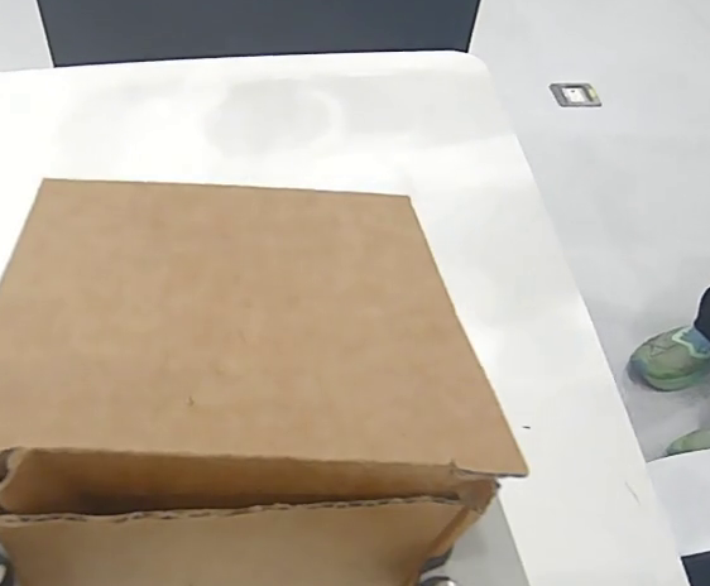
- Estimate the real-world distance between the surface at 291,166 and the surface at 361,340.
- 39.3 centimeters
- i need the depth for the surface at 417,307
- 11.0 centimeters
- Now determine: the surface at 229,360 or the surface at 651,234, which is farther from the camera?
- the surface at 651,234
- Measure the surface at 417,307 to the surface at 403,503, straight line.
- 3.7 centimeters
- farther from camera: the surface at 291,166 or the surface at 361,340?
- the surface at 291,166
